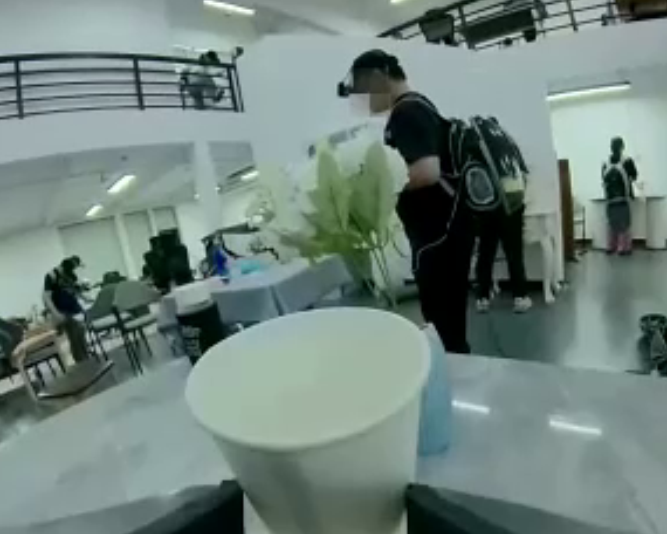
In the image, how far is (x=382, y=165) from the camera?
0.938 feet

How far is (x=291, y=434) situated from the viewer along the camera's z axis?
69 millimetres

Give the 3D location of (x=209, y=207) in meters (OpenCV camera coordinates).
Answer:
(-1.597, -0.796, 4.457)

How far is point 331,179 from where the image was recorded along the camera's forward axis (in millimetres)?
267

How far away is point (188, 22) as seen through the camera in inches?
175.77

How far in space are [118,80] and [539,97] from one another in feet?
14.987

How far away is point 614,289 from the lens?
2.648m

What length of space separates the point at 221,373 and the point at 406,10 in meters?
6.797

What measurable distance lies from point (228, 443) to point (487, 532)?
59 mm

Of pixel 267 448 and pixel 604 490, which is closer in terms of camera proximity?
pixel 267 448

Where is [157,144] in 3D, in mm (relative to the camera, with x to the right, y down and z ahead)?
(-2130, -1554, 4038)

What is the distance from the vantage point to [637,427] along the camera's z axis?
10.23 inches

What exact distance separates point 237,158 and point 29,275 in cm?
337.1

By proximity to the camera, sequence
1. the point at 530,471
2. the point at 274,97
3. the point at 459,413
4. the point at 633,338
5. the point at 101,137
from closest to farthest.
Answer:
1. the point at 530,471
2. the point at 459,413
3. the point at 633,338
4. the point at 101,137
5. the point at 274,97

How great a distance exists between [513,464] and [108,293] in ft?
11.108

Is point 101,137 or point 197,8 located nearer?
point 101,137

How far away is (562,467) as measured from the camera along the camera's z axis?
0.243 meters

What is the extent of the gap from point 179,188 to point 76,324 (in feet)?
7.926

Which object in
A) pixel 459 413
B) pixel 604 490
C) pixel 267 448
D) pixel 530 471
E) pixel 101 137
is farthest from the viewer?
pixel 101 137

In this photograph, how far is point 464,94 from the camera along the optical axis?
125.17 inches

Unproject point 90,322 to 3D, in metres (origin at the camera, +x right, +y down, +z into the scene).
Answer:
(-2.297, 0.466, 2.905)

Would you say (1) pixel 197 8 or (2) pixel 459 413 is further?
(1) pixel 197 8

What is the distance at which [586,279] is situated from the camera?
10.039ft
